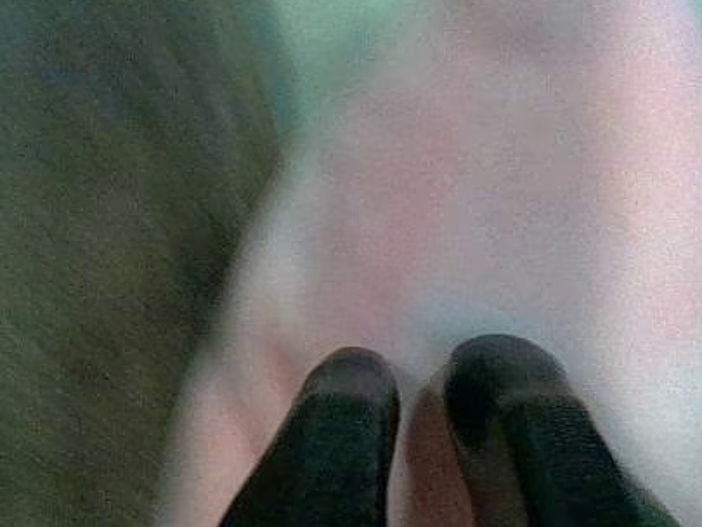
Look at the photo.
How much distance separates the camera from the spot at pixel (413, 354)?
(A) 11.4 cm
(B) 20.1 cm

(A) 11.4 cm

Depth-wise, the spot at pixel (683, 96) or the spot at pixel (663, 517): which comes first?
(A) the spot at pixel (683, 96)
(B) the spot at pixel (663, 517)

(B) the spot at pixel (663, 517)

Give the depth of the spot at pixel (607, 278) relative to the camera.
(A) 11.3 cm
(B) 6.5 cm

(A) 11.3 cm

Along the viewing direction, how far away is the spot at pixel (311, 416)?
(A) 7.4 cm
(B) 1.8 cm
(C) 4.6 cm
(D) 2.8 cm

(A) 7.4 cm

Less than 17 cm between the lens and the spot at pixel (701, 125)?
(A) No
(B) Yes

(B) Yes

In this photo, does the spot at pixel (529, 253) lie less than 8.8 cm from the point the shot was taken from?
(A) No
(B) Yes

(A) No

